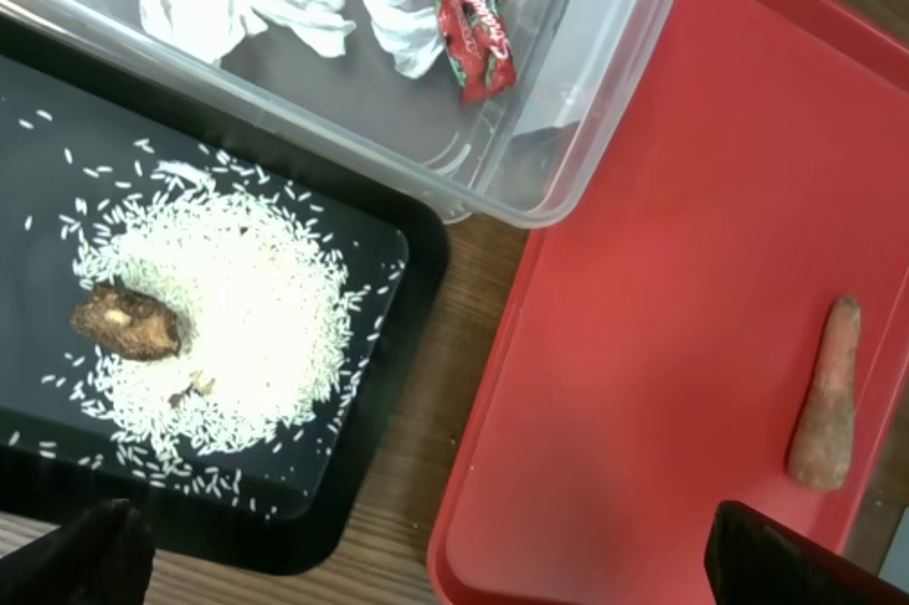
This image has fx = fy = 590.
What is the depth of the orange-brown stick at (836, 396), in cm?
38.2
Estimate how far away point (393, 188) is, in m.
0.264
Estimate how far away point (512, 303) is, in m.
0.320
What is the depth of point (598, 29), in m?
0.239
